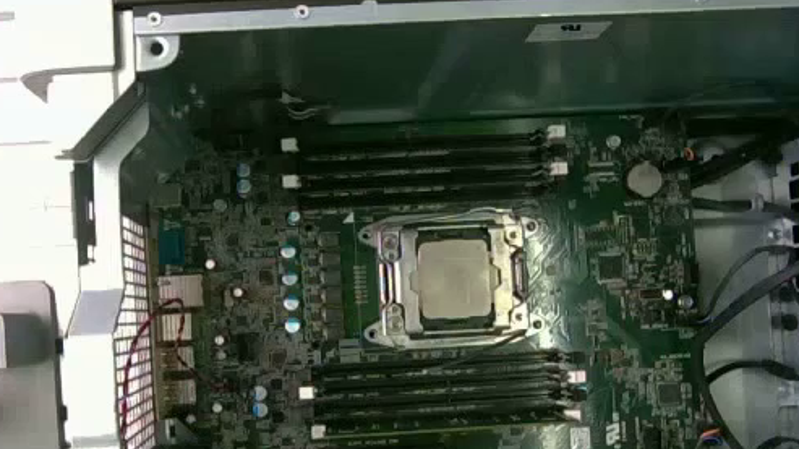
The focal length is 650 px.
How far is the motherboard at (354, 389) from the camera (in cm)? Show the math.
True span ≈ 29.1 cm
Edges: (160, 399), (684, 374)
Apparent span = √((684 − 160)² + (399 − 374)²) = 525 px
Distance from the camera = focal length × true span / apparent span = 650 × 29.1 / 525 = 36.0 cm
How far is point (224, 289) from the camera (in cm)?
35.7
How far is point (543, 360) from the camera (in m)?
0.360
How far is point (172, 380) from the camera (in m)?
0.344
